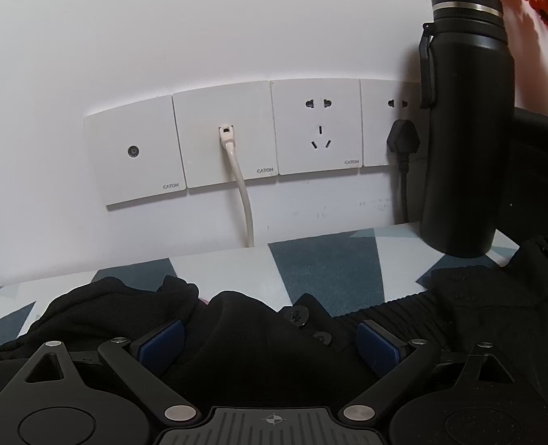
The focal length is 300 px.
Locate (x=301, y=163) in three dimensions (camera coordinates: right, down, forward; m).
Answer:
(0.026, -0.057, 0.288)

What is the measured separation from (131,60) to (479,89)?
29.6 cm

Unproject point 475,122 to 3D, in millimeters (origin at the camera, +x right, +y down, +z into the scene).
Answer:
(168, -89, 206)

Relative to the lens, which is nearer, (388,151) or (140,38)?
(140,38)

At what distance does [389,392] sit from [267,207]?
9.83 inches

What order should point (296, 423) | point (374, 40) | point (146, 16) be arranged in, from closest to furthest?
point (296, 423)
point (146, 16)
point (374, 40)

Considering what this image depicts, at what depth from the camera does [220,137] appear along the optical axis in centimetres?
26.1

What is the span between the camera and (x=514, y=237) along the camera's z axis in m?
0.28

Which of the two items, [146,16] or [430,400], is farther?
[146,16]

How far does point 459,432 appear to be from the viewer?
0.136 feet

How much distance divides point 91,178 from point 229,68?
165 mm

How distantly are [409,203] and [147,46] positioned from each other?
309 mm

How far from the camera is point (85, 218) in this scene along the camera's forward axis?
0.27 m

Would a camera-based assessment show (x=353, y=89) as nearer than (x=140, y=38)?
No

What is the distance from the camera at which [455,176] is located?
234mm

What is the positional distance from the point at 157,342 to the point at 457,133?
26.3 centimetres

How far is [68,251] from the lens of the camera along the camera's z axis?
0.920ft

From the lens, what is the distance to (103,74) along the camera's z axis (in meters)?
0.22

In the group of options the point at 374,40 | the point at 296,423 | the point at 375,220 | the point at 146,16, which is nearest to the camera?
the point at 296,423

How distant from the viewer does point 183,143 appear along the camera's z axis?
262mm

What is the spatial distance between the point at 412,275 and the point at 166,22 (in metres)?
0.31

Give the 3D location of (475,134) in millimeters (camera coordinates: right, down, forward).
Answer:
(169, -79, 211)

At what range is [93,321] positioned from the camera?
0.443 feet
